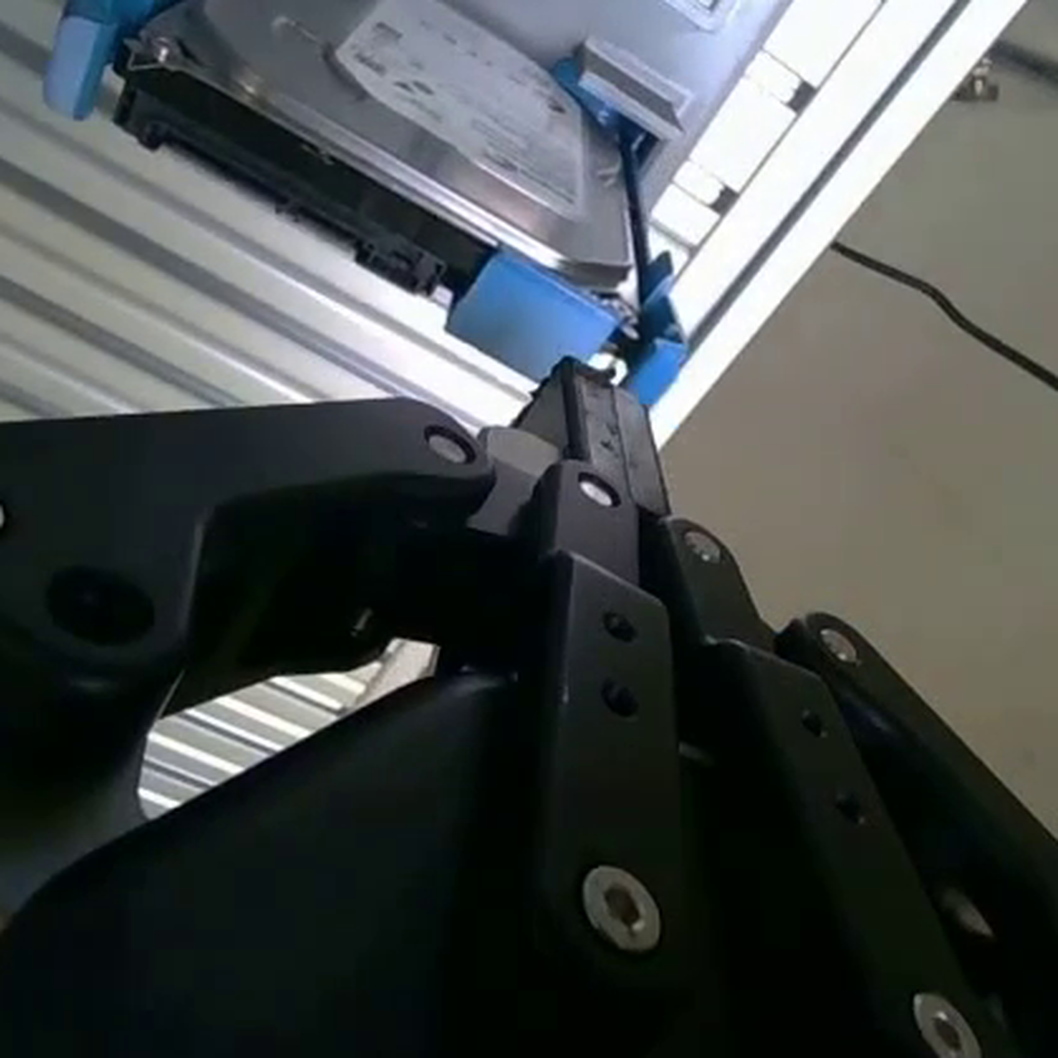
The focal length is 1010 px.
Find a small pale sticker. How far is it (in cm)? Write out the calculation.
Location: (415, 54)
Edge pixels: (362, 21), (581, 161)
Size in the image = √((581 − 362)² + (161 − 21)²) = 260 px
Real size ≈ 5.8 cm
Depth = focal length × real size ÷ size in the image = 1010 × 5.8 ÷ 260 = 22.5 cm
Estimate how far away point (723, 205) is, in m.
0.334
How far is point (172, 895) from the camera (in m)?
0.061
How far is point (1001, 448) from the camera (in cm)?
132.5
